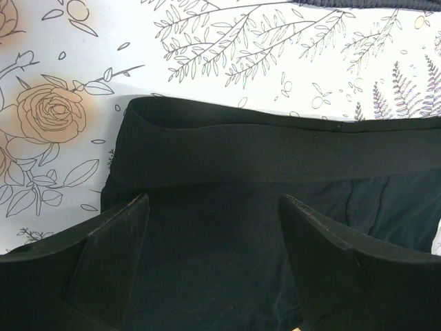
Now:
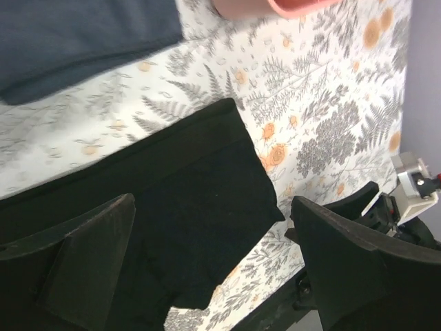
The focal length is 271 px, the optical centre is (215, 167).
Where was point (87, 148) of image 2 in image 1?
[315, 98]
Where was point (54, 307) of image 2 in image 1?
on the gripper
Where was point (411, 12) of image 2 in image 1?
out of view
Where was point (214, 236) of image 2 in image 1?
hidden
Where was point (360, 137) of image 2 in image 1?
out of view
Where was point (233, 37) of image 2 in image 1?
out of view
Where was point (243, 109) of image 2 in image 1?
out of view
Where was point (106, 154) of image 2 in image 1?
[327, 116]
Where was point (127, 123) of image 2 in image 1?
[364, 87]
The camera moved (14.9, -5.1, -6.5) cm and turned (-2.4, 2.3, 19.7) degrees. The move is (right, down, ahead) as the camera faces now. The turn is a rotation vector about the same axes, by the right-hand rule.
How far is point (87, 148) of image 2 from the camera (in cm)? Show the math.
In image 1: (315, 98)
Lens distortion: small
With the camera's turn undone = (315, 98) rotated by (2.4, -2.3, -19.7) degrees = (273, 59)
Shift in x = 273 − 87 = 186 px
Pixels from centre = 273 − 215 = 58 px
Depth = (focal length × move right − pixels from centre × move ahead) ÷ shift = (271 × 14.9 − 58 × (-6.5)) ÷ 186 = (4037.9 − (-377)) ÷ 186 = 4414.9 ÷ 186 = 23.7 cm
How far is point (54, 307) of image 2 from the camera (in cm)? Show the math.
In image 1: it moves with the camera, so can't triangulate
Depth by eye ≈ 7.7 cm
